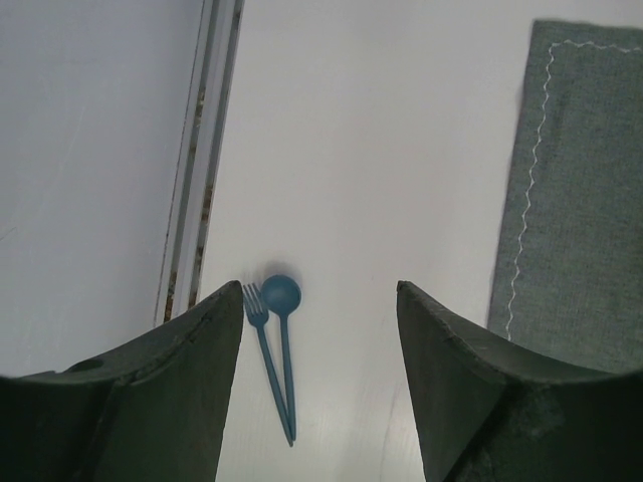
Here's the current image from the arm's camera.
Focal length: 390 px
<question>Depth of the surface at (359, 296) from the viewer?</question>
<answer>410 mm</answer>
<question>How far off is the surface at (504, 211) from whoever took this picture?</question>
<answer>397 mm</answer>
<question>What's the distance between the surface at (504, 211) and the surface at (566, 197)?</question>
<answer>62 mm</answer>
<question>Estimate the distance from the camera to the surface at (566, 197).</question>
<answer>391 mm</answer>
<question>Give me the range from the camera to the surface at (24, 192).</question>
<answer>270 mm</answer>
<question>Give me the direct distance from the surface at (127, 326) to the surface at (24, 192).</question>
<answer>204 mm</answer>
